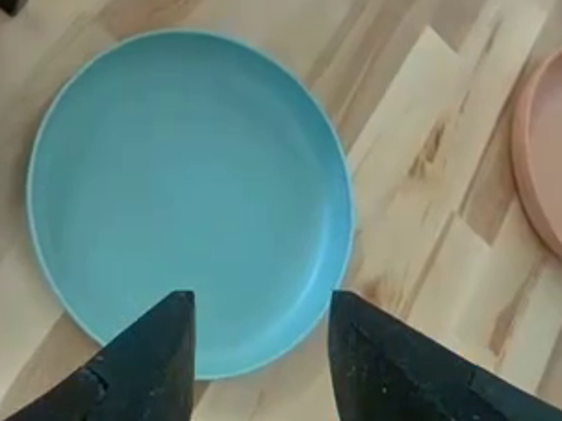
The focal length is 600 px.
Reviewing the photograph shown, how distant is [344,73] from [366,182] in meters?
0.07

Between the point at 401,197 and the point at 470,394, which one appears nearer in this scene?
the point at 470,394

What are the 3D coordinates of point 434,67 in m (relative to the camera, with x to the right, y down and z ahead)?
(0.109, -0.102, 0.444)

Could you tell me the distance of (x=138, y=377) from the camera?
0.229 ft

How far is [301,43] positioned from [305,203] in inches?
4.07

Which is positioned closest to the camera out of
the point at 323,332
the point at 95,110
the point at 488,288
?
the point at 95,110

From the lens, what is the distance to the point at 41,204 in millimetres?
282

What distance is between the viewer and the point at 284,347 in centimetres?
33.2

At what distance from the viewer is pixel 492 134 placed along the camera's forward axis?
46.5 cm

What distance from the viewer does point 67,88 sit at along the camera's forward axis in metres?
0.29

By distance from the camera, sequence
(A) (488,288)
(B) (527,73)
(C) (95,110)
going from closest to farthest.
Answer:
(C) (95,110) < (A) (488,288) < (B) (527,73)

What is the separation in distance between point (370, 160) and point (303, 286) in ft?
0.33

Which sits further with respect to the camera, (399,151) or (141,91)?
(399,151)

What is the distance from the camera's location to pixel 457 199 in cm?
43.9

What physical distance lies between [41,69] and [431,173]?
0.870 ft

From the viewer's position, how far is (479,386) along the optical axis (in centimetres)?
7.3

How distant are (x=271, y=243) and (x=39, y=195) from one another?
13.6 cm

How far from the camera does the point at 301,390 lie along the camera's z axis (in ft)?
1.16

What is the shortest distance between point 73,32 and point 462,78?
28.3 cm

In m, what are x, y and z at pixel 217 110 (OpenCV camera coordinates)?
(-0.037, -0.058, 0.347)

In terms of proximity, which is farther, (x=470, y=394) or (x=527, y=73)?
(x=527, y=73)

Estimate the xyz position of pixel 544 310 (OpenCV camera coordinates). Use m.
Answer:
(0.194, 0.074, 0.468)

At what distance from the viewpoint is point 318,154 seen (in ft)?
1.22
